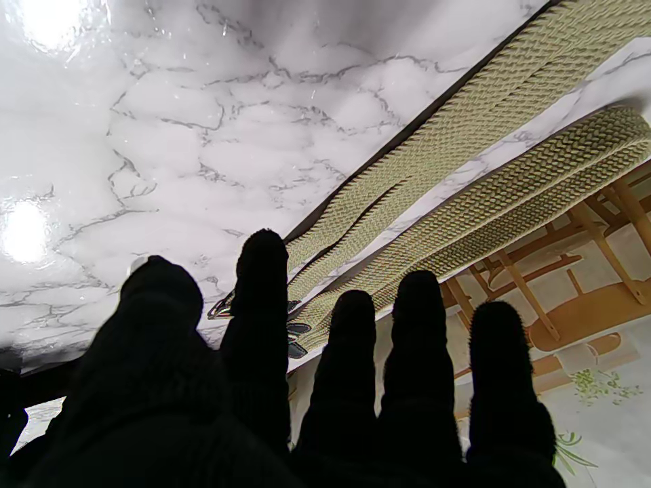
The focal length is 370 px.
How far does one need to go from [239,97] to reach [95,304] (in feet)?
0.72

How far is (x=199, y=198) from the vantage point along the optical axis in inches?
8.85

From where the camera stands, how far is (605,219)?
1.799 feet

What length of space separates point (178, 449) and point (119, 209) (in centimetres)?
19.6

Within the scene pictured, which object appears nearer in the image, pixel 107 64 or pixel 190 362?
pixel 190 362

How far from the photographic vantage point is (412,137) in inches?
8.76

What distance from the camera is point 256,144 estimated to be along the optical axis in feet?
0.66

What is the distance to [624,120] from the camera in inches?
10.24

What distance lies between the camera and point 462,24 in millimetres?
175

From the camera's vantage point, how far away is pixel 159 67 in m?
0.15

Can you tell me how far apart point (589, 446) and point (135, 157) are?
620mm

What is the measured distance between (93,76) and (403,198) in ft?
0.67

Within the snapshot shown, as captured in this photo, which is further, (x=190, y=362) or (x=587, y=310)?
(x=587, y=310)

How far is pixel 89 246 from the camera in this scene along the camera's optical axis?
0.763 feet

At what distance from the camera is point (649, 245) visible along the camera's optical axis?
50.9 cm

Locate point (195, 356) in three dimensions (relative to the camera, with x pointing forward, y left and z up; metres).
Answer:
(0.064, 0.023, -0.020)

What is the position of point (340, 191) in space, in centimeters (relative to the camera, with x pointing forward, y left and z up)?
(25.4, -1.0, 3.6)

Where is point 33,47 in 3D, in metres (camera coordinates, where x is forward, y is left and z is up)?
(0.132, 0.102, 0.068)

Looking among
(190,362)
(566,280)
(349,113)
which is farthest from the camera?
(566,280)

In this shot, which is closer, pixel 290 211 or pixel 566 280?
pixel 290 211

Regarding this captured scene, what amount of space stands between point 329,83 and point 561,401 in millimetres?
561

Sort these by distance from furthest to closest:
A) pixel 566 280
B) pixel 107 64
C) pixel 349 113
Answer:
pixel 566 280
pixel 349 113
pixel 107 64

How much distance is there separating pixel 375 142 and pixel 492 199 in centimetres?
12.7
